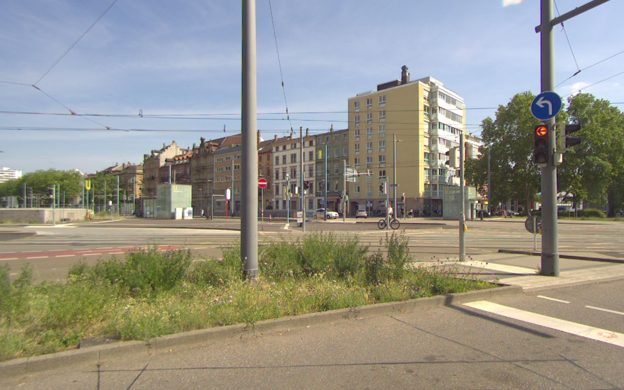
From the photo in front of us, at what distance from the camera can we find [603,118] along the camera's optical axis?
60767mm

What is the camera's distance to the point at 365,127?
240 ft

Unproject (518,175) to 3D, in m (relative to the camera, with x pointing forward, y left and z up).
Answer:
(61.30, -34.01, 3.02)

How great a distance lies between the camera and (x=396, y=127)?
2673 inches

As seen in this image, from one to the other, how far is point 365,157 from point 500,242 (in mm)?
59185

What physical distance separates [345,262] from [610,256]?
8.19 m

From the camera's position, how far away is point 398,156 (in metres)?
67.6

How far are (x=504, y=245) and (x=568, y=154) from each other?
6814cm

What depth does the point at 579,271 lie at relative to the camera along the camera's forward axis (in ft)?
26.6

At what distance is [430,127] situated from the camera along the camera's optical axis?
68229 mm

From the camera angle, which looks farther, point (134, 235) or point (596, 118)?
point (596, 118)

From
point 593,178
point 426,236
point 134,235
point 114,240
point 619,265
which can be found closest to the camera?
point 619,265

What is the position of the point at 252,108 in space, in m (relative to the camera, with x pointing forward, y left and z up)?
(6.27, 0.99, 1.38)

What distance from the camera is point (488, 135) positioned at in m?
67.0

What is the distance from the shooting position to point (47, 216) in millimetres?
36662

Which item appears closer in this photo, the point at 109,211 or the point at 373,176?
the point at 109,211

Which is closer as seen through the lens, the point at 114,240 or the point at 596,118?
the point at 114,240

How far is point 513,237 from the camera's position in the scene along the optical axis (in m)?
17.4

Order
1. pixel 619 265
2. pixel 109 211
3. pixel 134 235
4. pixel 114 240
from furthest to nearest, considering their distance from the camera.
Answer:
1. pixel 109 211
2. pixel 134 235
3. pixel 114 240
4. pixel 619 265

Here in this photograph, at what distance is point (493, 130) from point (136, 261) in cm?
7093

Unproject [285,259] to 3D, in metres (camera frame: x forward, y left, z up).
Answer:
(7.04, 0.50, -1.17)

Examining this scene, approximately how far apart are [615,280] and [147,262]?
8609 mm

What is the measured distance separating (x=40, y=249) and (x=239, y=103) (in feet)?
33.3
